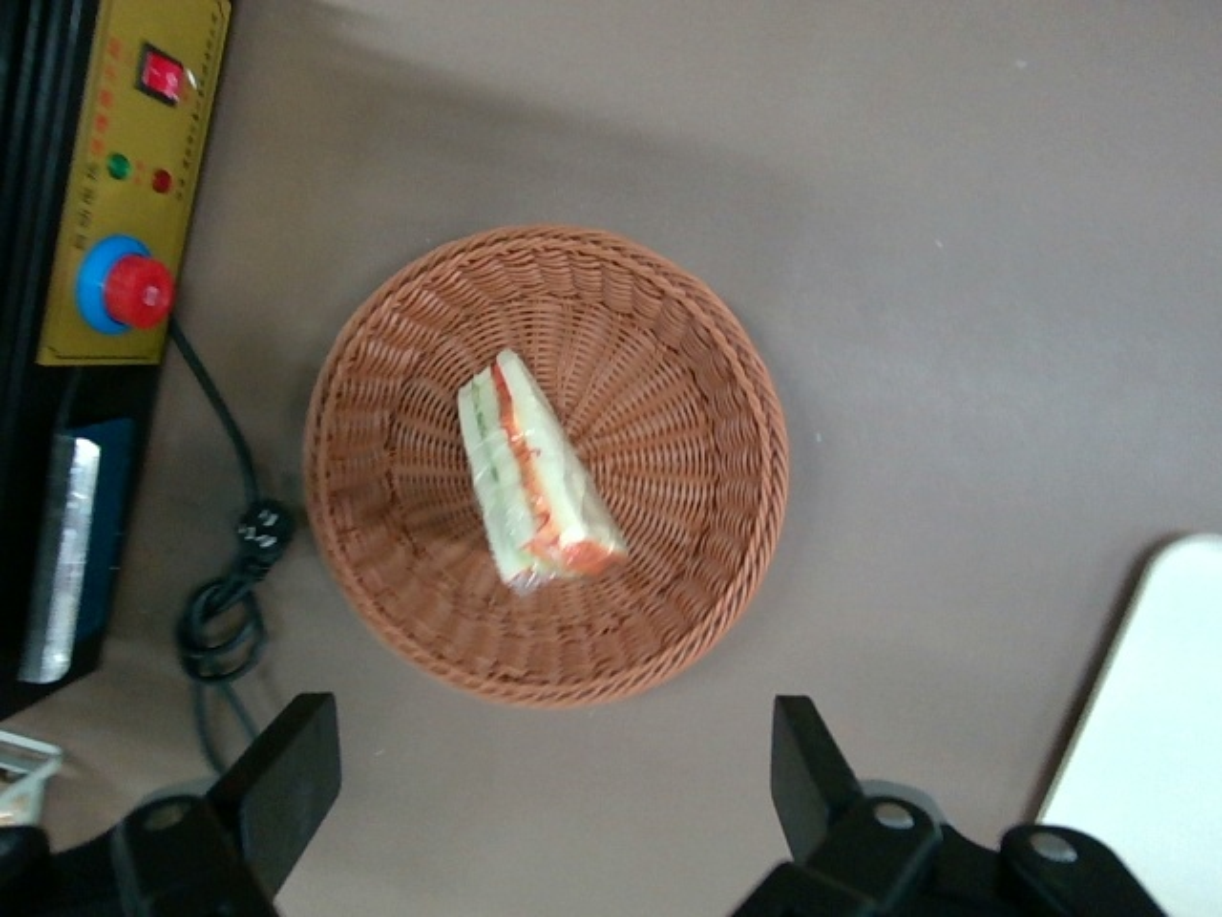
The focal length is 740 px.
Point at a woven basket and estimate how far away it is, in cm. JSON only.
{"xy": [655, 383], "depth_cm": 47.0}
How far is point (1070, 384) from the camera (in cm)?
47.0
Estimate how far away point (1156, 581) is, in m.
0.478
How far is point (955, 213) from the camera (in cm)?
45.9
